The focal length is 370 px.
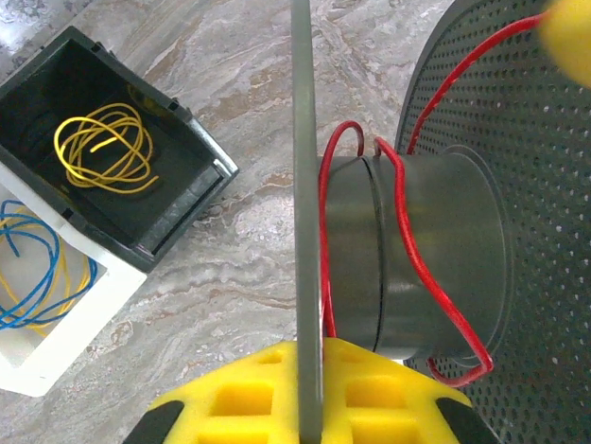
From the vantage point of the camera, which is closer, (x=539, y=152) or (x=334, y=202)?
(x=539, y=152)

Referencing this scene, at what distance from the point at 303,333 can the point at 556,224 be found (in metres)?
0.08

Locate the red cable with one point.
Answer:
(409, 239)

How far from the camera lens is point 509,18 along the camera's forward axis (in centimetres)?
11.1

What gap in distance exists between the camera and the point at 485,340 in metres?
0.12

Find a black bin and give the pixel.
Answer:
[188,216]

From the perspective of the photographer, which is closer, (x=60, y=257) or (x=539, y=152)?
(x=539, y=152)

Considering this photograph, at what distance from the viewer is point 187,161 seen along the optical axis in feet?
1.19

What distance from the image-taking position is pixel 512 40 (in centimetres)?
10.9

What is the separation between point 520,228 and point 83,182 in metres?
0.36

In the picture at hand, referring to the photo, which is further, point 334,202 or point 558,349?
point 334,202

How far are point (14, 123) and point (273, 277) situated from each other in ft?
0.85

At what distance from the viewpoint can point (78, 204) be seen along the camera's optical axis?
296 millimetres

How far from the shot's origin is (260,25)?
405 millimetres

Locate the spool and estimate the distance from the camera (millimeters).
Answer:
[439, 258], 113 millimeters

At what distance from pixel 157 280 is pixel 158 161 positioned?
114mm

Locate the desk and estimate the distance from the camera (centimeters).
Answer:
[259, 268], 33.9 centimeters

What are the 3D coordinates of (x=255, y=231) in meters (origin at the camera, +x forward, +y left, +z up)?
(0.348, 0.037, -0.009)

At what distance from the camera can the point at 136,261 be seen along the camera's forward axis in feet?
0.99

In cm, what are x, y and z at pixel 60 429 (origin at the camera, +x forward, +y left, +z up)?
(31.0, 19.7, -17.3)

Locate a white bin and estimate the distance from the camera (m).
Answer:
(79, 343), 0.293 m

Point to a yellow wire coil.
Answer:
(101, 144)

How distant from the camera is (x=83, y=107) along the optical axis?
36.2cm
